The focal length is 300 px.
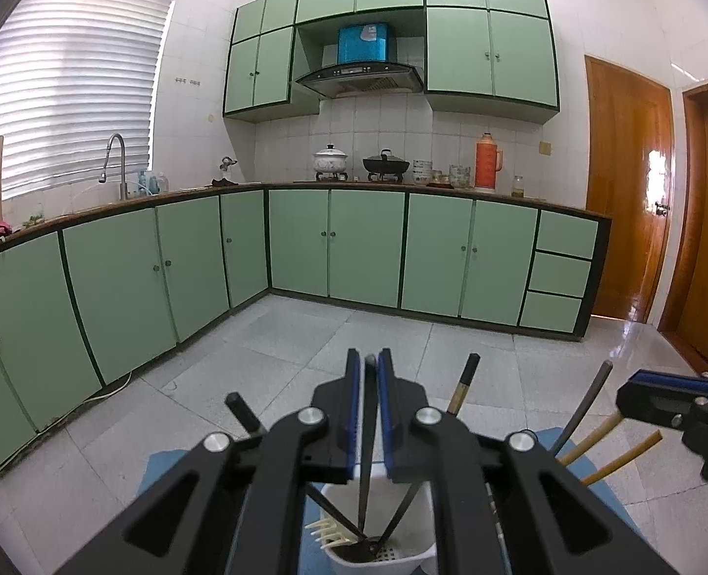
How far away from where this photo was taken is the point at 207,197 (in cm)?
141.6

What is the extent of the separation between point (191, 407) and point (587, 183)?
267.3cm

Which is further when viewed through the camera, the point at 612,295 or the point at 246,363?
the point at 612,295

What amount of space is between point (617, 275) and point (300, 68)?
112.98 inches

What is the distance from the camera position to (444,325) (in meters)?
1.735

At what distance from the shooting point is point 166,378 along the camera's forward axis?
1.154 meters

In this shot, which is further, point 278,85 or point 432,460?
point 278,85

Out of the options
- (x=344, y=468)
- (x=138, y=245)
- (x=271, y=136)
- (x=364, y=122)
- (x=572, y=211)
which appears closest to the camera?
(x=344, y=468)

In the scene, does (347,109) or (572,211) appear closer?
(572,211)

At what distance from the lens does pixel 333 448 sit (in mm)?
71

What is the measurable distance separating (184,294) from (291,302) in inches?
31.78

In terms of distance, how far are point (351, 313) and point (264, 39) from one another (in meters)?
2.141

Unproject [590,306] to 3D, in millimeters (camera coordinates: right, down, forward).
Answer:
(1382, 116, 1368)

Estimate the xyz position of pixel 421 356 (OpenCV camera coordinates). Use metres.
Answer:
(0.332, 0.341, 1.432)

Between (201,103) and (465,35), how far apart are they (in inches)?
73.05

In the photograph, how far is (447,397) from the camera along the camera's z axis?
1.140m

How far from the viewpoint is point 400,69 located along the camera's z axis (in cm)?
141.1

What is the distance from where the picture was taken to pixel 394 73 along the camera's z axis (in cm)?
145.8

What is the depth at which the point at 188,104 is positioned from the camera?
161.2 centimetres

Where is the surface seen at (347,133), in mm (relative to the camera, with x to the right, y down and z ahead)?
(-61, -1191, 2112)

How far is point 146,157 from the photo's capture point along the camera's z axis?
56.59 inches

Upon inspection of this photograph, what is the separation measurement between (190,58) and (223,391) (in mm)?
2199

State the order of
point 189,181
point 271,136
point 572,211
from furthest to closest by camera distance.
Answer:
point 271,136 → point 189,181 → point 572,211
